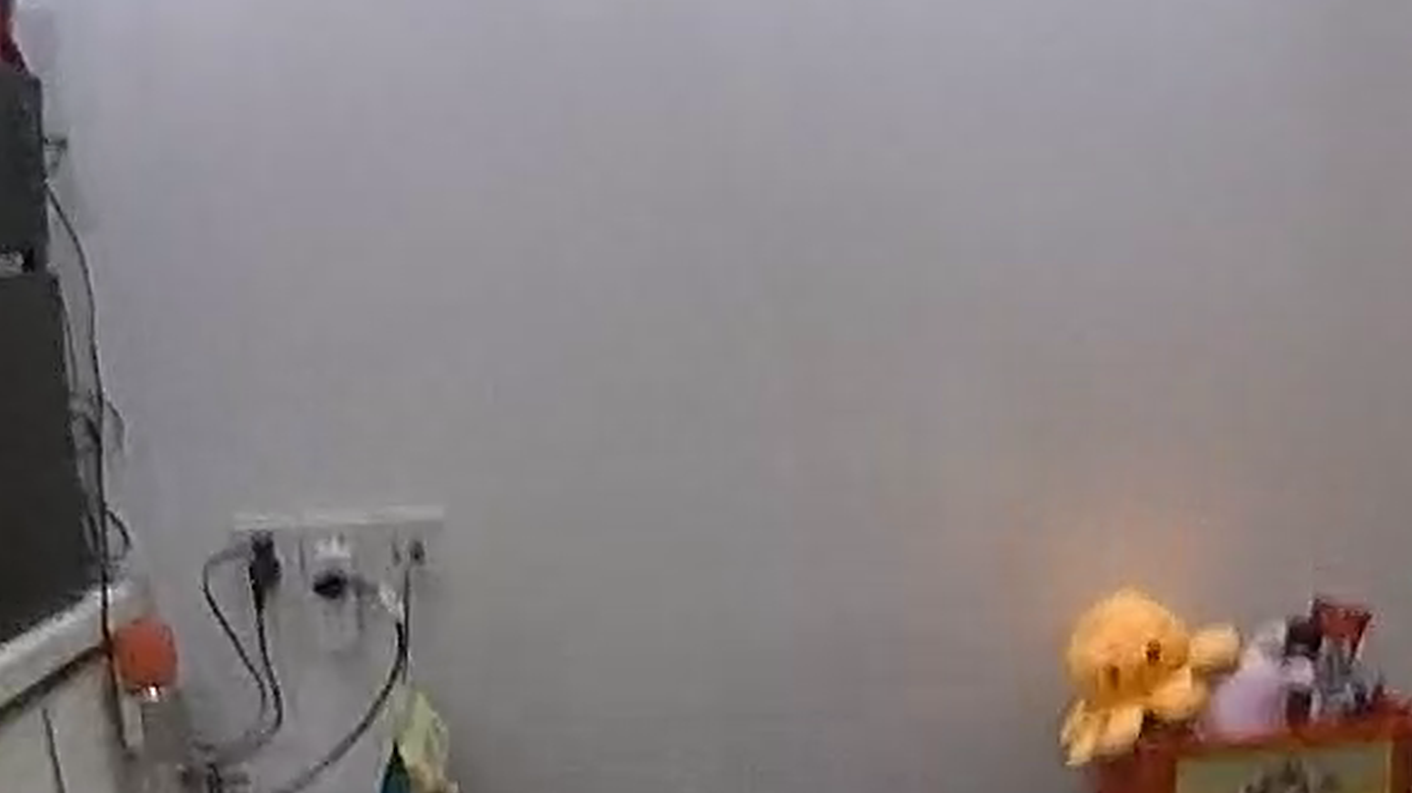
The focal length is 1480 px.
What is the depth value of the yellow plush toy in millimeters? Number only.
1451
